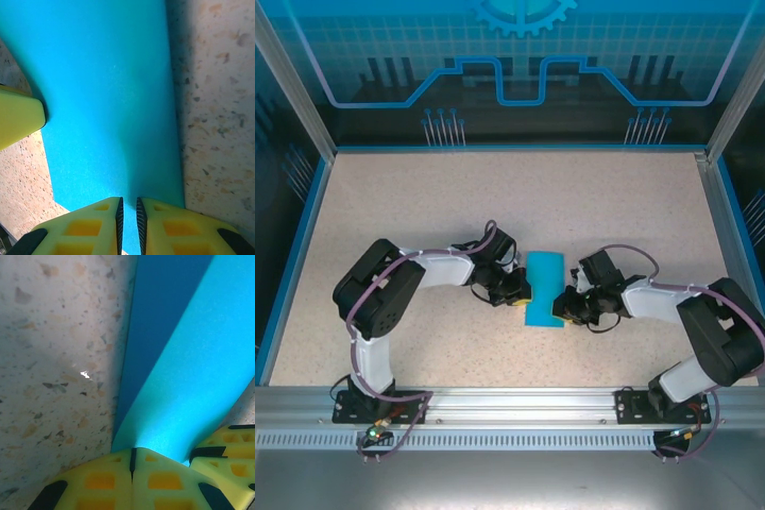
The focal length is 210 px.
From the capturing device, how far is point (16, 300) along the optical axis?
0.039 metres

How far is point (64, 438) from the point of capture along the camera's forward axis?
0.064m

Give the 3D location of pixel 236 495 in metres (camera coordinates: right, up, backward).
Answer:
(0.060, -0.062, -0.112)

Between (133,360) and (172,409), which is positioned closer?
(133,360)

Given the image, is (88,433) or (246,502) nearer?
(88,433)

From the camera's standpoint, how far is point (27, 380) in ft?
0.158

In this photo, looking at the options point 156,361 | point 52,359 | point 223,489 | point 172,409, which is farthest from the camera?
point 223,489

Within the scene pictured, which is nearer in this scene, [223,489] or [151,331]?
[151,331]

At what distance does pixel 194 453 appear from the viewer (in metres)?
0.145

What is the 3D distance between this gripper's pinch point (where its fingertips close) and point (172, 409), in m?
0.029

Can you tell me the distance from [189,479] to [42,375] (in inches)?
2.07

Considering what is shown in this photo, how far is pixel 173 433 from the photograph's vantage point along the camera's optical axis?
0.110 m

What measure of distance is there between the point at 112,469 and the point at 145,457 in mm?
15

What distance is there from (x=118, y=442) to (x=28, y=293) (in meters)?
0.061

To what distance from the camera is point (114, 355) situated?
0.201ft

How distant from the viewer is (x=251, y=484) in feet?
0.361

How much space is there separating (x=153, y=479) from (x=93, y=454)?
0.024 meters

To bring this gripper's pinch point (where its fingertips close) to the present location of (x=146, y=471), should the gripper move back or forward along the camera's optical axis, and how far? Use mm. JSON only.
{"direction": "back", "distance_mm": 25}

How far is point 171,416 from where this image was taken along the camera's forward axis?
3.88 inches

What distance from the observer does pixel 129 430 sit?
0.081m

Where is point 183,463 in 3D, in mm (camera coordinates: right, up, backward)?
(40, -58, -147)

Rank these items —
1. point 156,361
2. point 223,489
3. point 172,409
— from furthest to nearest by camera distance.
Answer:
point 223,489, point 172,409, point 156,361

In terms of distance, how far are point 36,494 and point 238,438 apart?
0.444 feet

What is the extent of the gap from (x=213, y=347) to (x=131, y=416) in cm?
4.9

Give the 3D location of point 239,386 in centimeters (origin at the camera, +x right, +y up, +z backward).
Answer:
(8.2, -0.3, -14.9)

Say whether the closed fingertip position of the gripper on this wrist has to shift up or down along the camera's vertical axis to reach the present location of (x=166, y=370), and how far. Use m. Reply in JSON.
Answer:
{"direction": "up", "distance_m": 0.039}

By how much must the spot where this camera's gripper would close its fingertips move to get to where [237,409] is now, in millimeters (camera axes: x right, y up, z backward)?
(92, 11, -82)
